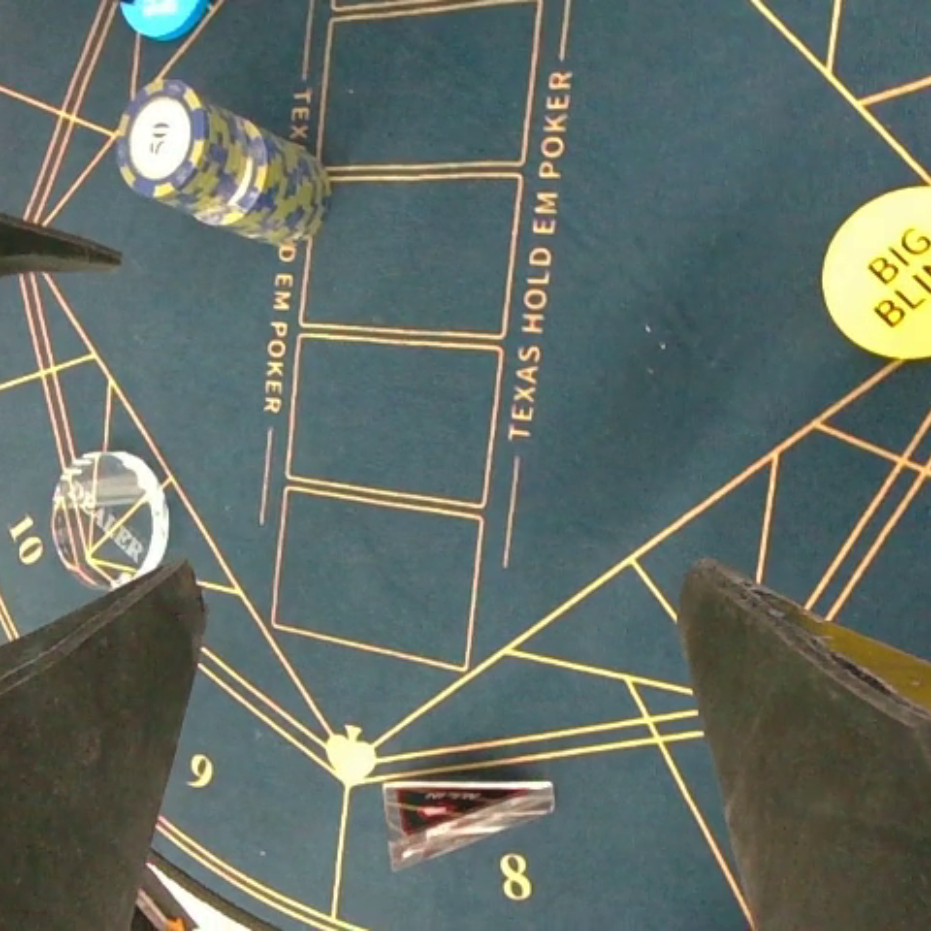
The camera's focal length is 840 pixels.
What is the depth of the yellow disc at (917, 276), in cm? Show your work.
Real size ≈ 5.1 cm
Endpoints: (917, 189), (917, 357)
Size in the image = 357 - 189 = 168 px
Depth = focal length * real size / size in the image = 840 * 5.1 / 168 = 25.5 cm
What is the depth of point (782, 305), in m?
0.270
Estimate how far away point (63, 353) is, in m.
0.399
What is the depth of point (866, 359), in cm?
26.0
